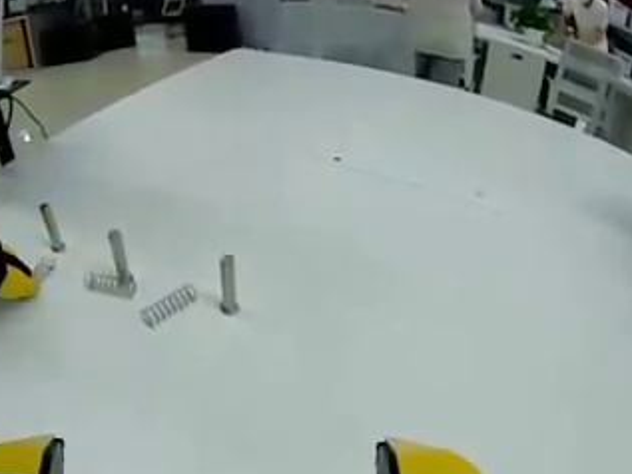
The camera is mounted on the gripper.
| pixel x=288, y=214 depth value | 491 millimeters |
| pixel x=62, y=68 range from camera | 3877 millimeters |
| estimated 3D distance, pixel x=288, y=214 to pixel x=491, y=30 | 3102 millimeters |
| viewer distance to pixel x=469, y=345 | 360 millimeters |
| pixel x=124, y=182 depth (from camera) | 522 millimeters |
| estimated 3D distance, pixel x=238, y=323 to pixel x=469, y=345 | 210 millimeters |
